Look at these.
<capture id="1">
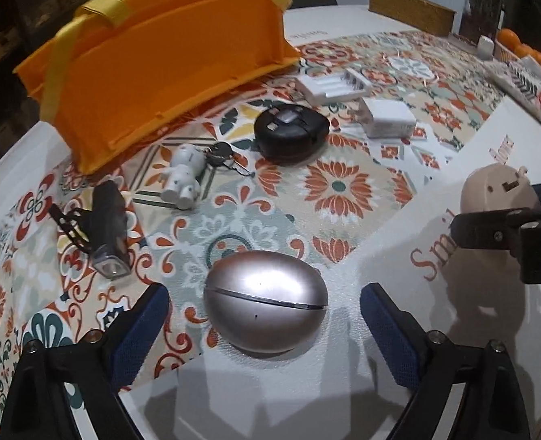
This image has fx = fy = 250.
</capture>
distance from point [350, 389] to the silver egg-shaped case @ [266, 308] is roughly 7 centimetres
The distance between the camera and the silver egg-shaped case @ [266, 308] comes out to 11 centimetres.
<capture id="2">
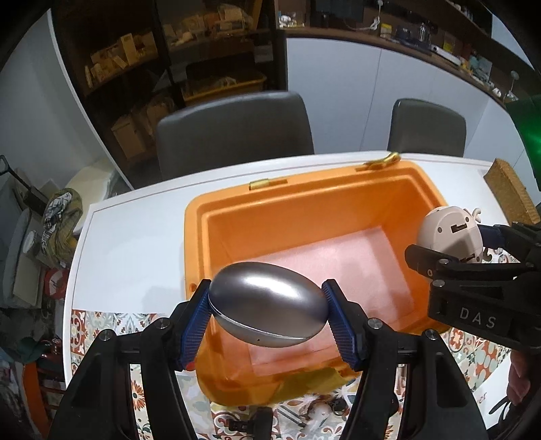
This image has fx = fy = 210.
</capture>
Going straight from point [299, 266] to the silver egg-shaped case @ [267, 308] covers 22 centimetres.
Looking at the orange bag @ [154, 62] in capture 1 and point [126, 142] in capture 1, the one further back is point [126, 142] in capture 1.
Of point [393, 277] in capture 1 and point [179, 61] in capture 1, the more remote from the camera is point [179, 61] in capture 1.
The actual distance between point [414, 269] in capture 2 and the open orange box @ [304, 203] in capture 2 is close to 13 centimetres.
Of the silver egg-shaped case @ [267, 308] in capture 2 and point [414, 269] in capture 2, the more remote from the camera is point [414, 269] in capture 2.
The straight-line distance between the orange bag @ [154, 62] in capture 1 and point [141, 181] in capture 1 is 11 centimetres.
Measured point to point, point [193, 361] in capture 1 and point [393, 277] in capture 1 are 13 centimetres apart.
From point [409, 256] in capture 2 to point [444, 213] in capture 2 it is 4 centimetres.
